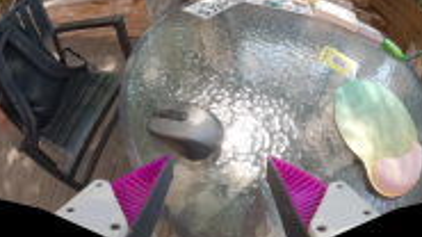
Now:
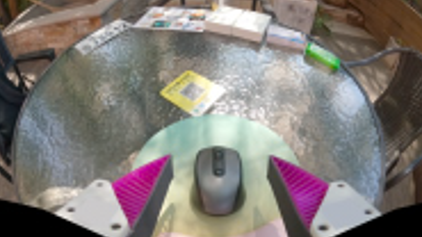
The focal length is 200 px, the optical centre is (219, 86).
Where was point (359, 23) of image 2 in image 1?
[381, 27]
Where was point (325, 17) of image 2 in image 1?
hidden
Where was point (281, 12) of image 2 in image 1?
hidden
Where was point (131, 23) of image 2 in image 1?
out of view
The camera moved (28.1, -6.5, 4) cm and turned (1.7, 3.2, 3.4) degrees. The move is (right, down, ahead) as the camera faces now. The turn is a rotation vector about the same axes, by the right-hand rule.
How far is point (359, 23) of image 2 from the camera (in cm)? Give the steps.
In image 1: (381, 27)
Lens distortion: too large to triangulate
Depth ≈ 259.7 cm
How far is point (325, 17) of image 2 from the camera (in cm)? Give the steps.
In image 1: hidden, so can't triangulate
Depth ≈ 258.0 cm
